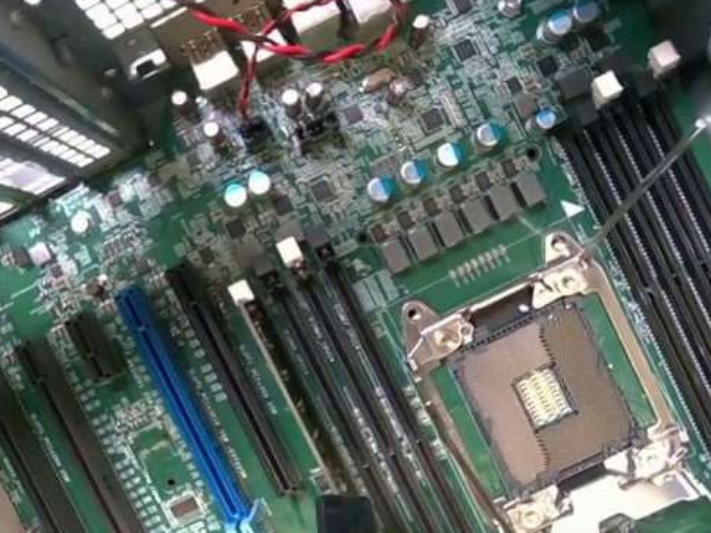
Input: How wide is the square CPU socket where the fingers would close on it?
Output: About 0.049 m.
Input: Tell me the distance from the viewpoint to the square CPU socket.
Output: About 0.206 m.
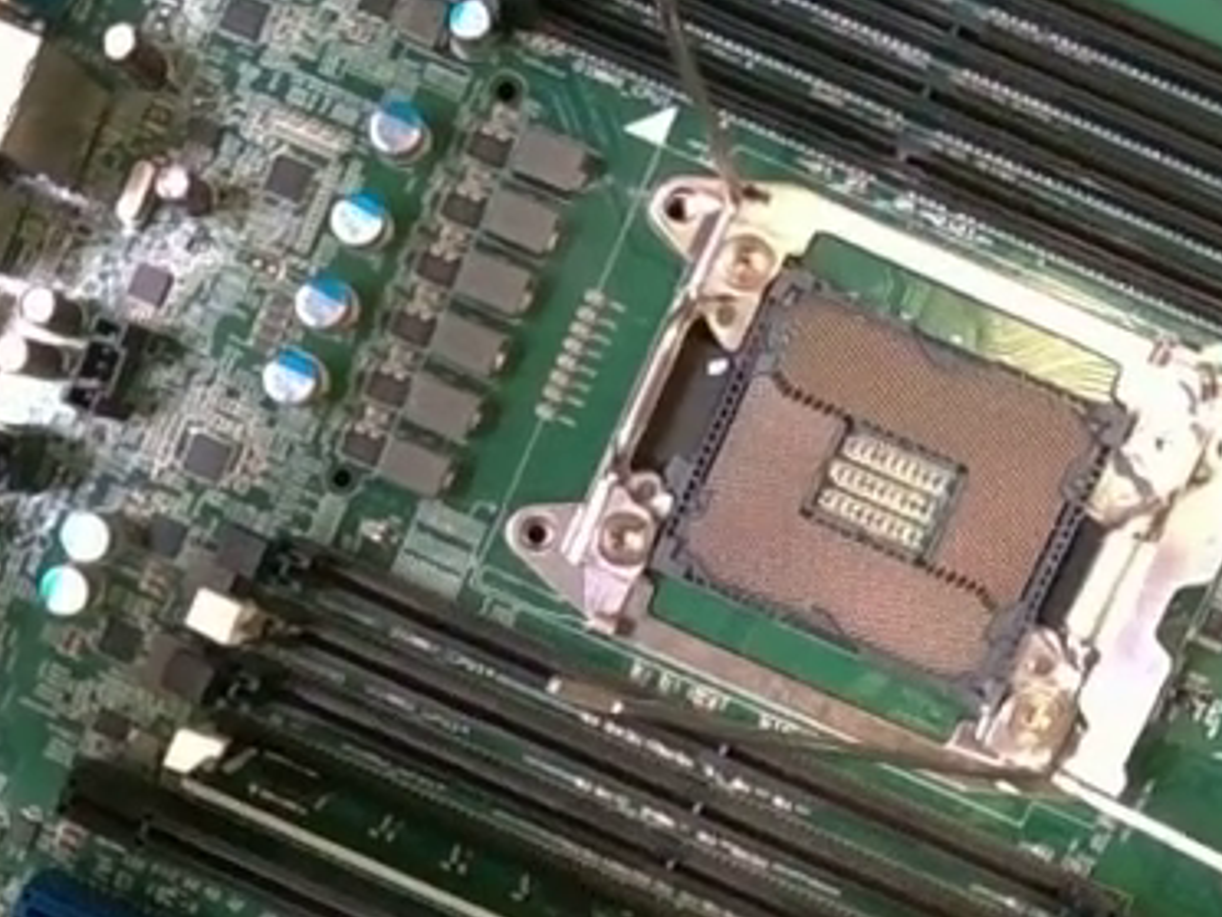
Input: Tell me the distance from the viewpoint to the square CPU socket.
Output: About 0.204 m.
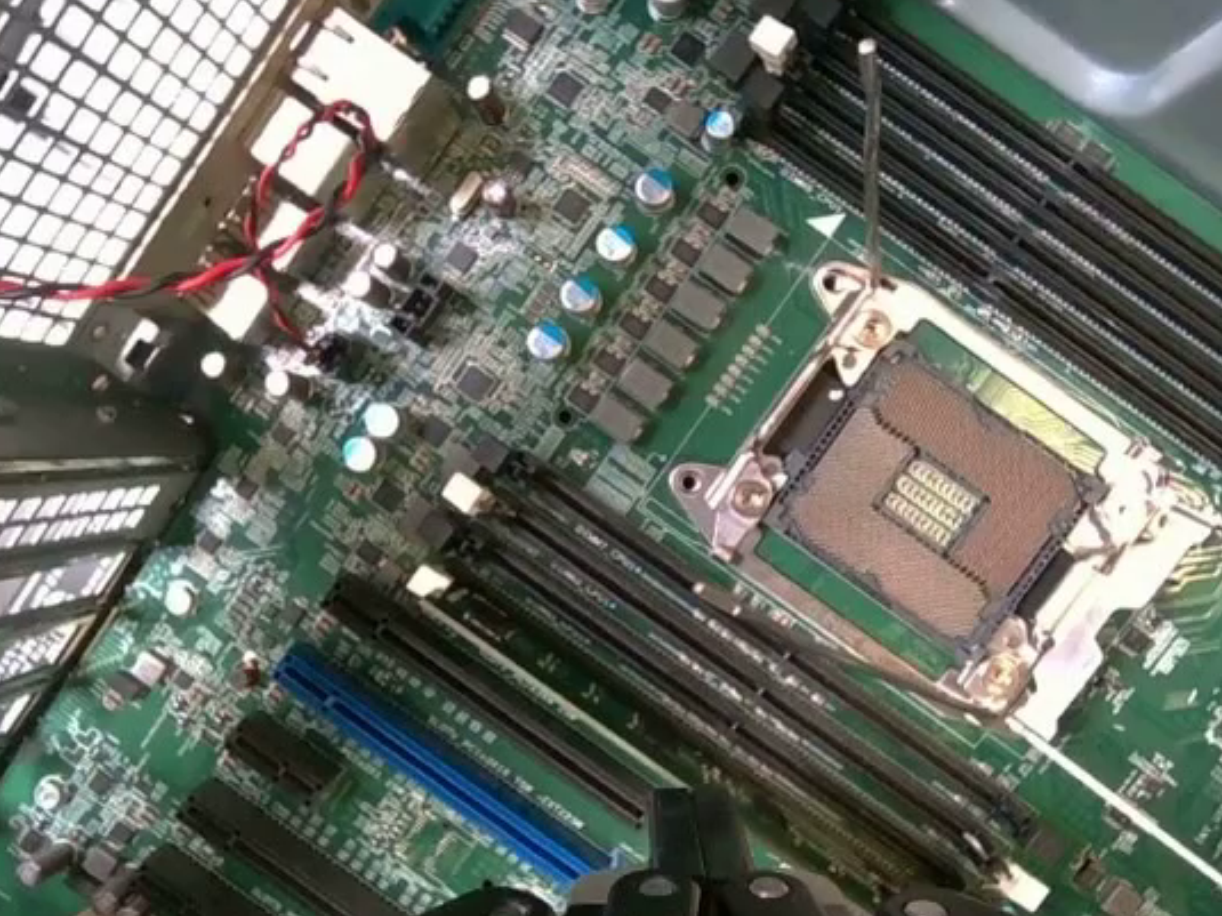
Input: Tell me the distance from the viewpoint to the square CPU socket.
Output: About 0.206 m.
